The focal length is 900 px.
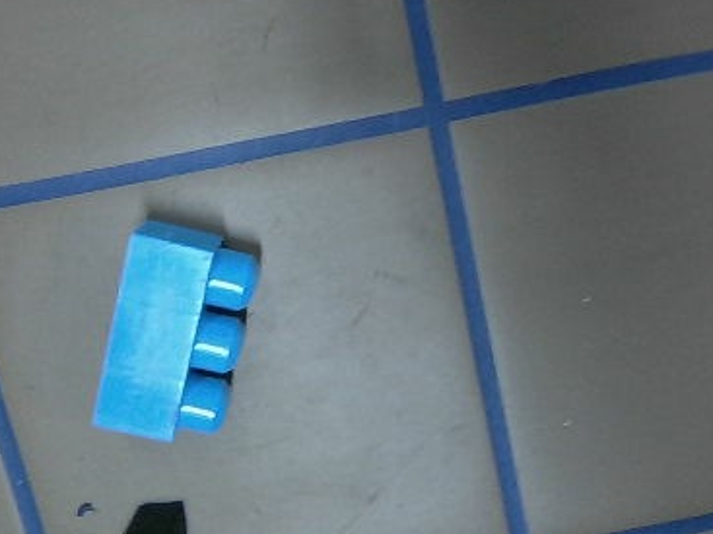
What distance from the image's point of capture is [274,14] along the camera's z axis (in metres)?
0.409

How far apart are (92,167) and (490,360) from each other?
214 millimetres

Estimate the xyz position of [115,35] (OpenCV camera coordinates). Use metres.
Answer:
(-0.111, -0.106, 0.412)

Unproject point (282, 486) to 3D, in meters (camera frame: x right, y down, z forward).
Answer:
(-0.037, 0.110, 0.468)

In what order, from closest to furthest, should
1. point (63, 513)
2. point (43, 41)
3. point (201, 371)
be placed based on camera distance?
point (43, 41) → point (201, 371) → point (63, 513)

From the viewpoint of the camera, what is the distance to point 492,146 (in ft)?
1.389

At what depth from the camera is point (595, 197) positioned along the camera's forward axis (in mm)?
429

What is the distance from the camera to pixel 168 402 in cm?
42.3

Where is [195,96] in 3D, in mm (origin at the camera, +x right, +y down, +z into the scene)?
(-75, -80, 418)

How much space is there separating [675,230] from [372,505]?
0.206m

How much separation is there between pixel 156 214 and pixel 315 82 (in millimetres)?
99

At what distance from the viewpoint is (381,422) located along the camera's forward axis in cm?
45.9

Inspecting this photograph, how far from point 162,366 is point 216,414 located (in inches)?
1.38

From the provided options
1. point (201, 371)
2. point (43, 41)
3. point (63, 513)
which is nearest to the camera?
point (43, 41)

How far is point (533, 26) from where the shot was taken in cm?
40.9

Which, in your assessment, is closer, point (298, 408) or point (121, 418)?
point (121, 418)

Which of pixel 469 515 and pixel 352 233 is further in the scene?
pixel 469 515

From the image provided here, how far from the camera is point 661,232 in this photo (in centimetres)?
43.4

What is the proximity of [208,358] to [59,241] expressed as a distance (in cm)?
9.2

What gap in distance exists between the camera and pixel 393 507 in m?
0.471

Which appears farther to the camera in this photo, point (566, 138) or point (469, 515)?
point (469, 515)

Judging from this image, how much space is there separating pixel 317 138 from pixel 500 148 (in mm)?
87

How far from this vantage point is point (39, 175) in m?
0.428
